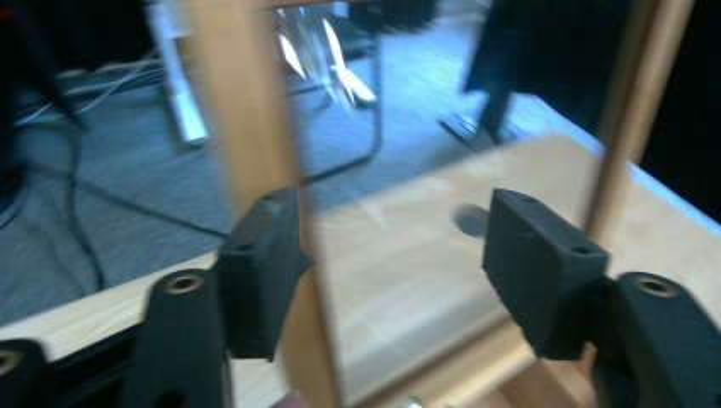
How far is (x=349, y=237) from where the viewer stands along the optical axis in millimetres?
380

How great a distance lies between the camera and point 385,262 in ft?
1.190

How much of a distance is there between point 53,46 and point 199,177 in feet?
3.127

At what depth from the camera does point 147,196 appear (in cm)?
117.8

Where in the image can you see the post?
(247, 128)

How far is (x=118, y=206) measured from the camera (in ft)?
3.745

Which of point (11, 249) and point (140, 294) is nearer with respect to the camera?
point (140, 294)

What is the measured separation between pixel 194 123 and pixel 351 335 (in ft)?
4.321

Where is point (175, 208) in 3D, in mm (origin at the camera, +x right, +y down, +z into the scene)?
(-579, 12, 1153)

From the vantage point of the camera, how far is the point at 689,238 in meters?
0.421

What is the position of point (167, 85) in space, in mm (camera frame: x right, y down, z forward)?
(-848, -520, 1609)

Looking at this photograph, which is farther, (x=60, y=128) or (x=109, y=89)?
(x=109, y=89)

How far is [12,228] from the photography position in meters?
1.055

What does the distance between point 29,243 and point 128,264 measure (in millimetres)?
293

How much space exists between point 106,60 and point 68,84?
18.5 cm

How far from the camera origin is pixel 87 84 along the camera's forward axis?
1.557 metres

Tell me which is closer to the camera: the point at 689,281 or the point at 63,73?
the point at 689,281

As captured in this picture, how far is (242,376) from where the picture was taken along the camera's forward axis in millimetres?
280
